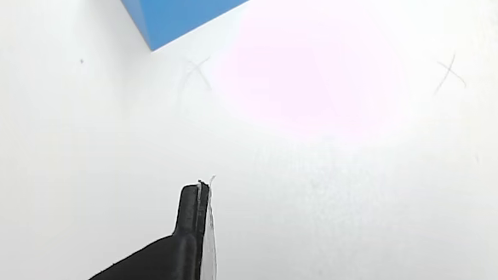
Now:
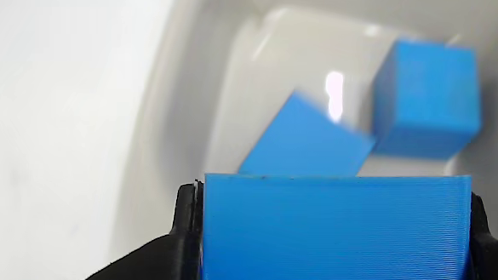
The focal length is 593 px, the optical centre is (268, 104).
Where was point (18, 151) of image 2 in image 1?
out of view
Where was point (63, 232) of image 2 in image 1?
out of view
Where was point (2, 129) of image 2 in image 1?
out of view
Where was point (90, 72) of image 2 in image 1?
out of view
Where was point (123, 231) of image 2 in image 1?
out of view
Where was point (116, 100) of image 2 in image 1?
out of view
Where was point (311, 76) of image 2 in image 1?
out of view
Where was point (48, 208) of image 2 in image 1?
out of view
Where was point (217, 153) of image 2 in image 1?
out of view
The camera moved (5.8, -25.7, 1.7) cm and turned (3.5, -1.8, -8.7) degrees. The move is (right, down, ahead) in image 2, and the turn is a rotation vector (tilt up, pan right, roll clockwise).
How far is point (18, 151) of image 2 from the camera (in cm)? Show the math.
Same point in image 1: out of view, so can't triangulate
Estimated depth ≈ 31.1 cm
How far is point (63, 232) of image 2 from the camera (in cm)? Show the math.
Same point in image 1: out of view, so can't triangulate
Estimated depth ≈ 29.6 cm
